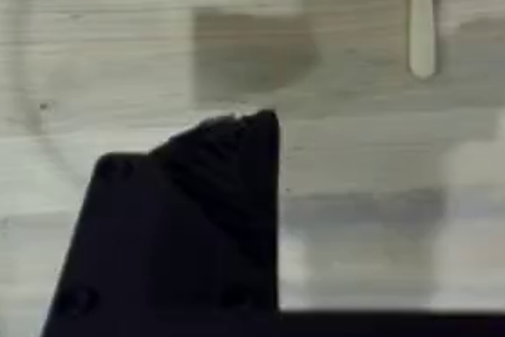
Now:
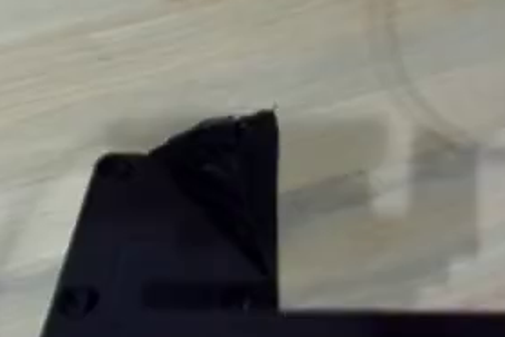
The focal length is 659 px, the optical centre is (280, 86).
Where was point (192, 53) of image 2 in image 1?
[360, 20]
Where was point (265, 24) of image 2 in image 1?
[452, 2]
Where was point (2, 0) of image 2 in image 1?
out of view
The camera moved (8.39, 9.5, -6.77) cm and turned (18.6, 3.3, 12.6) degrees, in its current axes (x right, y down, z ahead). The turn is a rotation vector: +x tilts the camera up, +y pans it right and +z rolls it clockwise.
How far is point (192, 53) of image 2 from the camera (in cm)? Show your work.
Same point in image 1: (360, 20)
Lens distortion: small
With the camera's turn undone = (360, 20) rotated by (-18.6, -3.3, -12.6) degrees = (330, 223)
Shift in y = 223 - 53 = 170 px
Pixels from centre = 223 - 86 = 137 px
Depth = (focal length · move down - pixels from centre · move ahead) / shift = (659 · 9.5 - 137 · (-6.77)) / 170 = (6260.5 - (-927.49)) / 170 = 7187.99 / 170 = 42.3 cm
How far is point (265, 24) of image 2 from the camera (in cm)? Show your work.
Same point in image 1: (452, 2)
Lens distortion: small
With the camera's turn undone = (452, 2) rotated by (-18.6, -3.3, -12.6) degrees = (414, 185)
Shift in y = 185 - 24 = 161 px
Pixels from centre = 185 - 86 = 99 px
Depth = (focal length · move down - pixels from centre · move ahead) / shift = (659 · 9.5 - 99 · (-6.77)) / 161 = (6260.5 - (-670.23)) / 161 = 6930.73 / 161 = 43.0 cm
